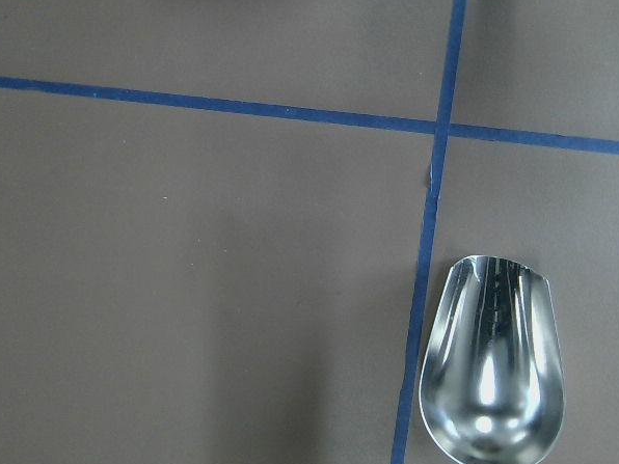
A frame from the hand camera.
> I'd like the distance from the camera to the metal scoop at (490,379).
A. 76 mm
B. 343 mm
C. 162 mm
B. 343 mm
> Is point (488,248) less than 200 mm out from the lens?
A. Yes
B. No
B. No
> Using depth, how far is point (501,200) from the metal scoop at (490,379)?
A. 133 mm
B. 493 mm
C. 256 mm
A. 133 mm
> Say the depth of point (501,200).
A. 217 mm
B. 365 mm
B. 365 mm
> I'd like the distance from the camera to point (561,111).
A. 139 mm
B. 224 mm
C. 362 mm
D. 585 mm
C. 362 mm
> What distance separates point (151,89) from the camera?
A. 858 mm
B. 1254 mm
C. 587 mm
D. 401 mm
D. 401 mm
